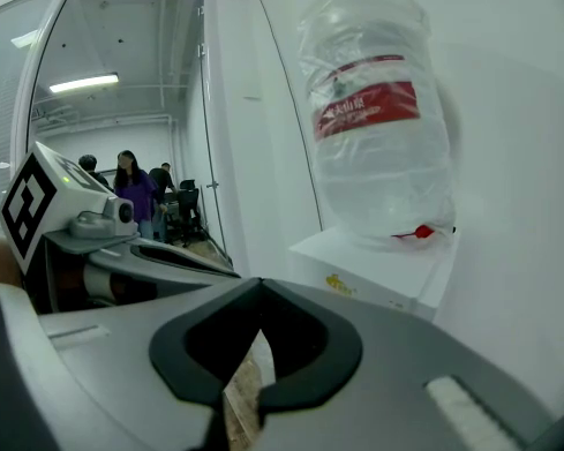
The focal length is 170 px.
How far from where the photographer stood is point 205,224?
3036mm

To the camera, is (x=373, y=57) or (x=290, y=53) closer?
(x=373, y=57)

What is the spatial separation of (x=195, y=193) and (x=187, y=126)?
144.6 centimetres

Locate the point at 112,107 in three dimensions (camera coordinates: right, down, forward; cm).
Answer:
(-343.5, -227.1, 203.8)

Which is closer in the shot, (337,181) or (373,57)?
(373,57)

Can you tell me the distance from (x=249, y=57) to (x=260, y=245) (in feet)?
3.18

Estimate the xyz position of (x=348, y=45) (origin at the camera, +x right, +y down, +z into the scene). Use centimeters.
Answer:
(10.6, -24.9, 16.4)

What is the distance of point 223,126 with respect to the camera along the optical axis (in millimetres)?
648

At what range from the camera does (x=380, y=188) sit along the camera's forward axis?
0.771 feet

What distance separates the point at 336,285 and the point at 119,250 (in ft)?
0.95

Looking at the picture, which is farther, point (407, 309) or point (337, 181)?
point (337, 181)

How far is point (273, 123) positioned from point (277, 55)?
312 mm

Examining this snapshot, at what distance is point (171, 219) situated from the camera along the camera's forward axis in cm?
268.4

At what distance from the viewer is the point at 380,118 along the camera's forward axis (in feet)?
0.62

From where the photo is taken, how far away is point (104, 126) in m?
2.17

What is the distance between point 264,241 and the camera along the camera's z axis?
2.824 feet

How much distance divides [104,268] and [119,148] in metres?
4.46

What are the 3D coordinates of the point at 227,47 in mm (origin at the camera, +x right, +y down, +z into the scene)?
(-247, -865, 560)

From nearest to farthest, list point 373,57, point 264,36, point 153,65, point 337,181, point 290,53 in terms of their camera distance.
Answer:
point 373,57
point 337,181
point 290,53
point 264,36
point 153,65

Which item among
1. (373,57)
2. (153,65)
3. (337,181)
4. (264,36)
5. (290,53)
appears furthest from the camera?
(153,65)

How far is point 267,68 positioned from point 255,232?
793mm

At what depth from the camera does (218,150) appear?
26.08 inches

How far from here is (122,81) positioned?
1621 mm
